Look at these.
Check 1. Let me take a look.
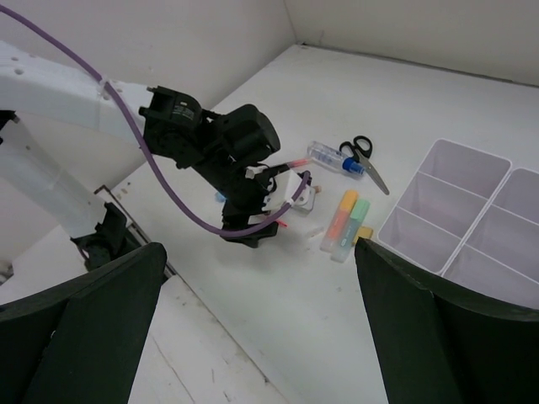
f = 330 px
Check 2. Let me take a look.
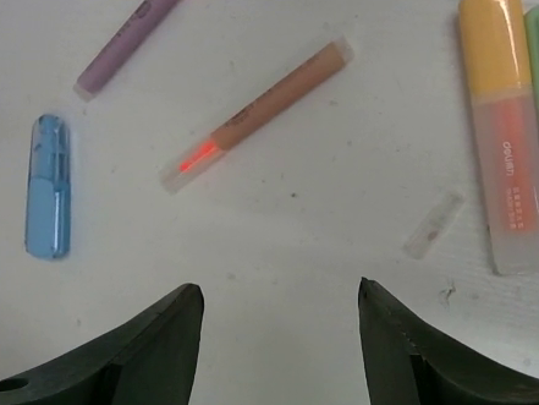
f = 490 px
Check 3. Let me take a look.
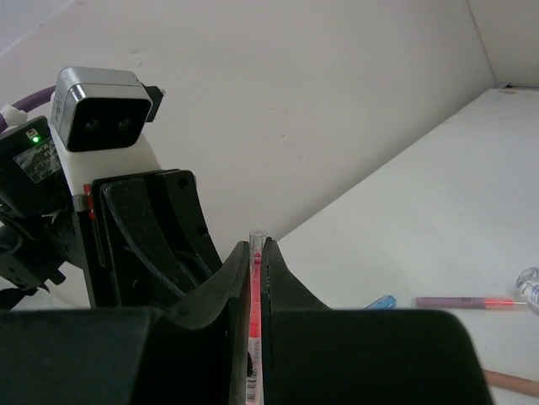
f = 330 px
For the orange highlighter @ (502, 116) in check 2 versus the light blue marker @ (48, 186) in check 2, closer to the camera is the orange highlighter.
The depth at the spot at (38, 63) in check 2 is 0.299 m.
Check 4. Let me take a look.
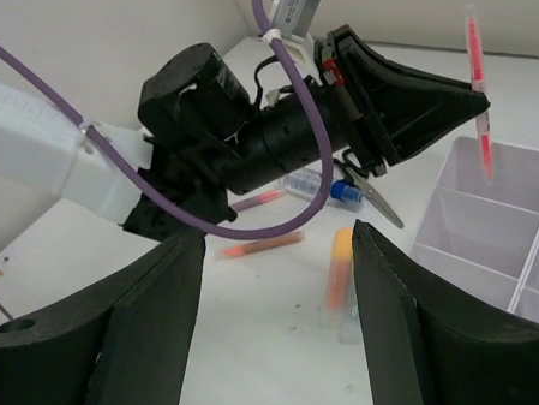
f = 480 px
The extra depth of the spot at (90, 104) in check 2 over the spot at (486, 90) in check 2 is 0.095 m.
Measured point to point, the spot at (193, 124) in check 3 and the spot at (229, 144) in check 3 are 0.077 m apart.
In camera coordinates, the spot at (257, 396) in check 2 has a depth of 0.258 m.
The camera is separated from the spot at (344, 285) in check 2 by 0.235 m.
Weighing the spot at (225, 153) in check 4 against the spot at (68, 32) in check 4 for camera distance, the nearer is the spot at (225, 153) in check 4.
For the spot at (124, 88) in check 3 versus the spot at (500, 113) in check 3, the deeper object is the spot at (500, 113) in check 3.
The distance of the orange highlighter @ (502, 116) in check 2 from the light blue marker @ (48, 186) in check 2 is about 0.244 m.
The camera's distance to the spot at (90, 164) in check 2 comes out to 0.290 m.
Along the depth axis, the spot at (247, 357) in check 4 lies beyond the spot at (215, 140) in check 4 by 0.161 m.
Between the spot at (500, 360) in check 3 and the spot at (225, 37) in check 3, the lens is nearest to the spot at (500, 360) in check 3.
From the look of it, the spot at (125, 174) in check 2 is 0.281 m from the camera.
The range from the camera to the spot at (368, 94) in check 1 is 0.755 m.
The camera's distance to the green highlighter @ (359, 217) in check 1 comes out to 0.545 m.
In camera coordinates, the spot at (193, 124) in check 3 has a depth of 0.625 m.
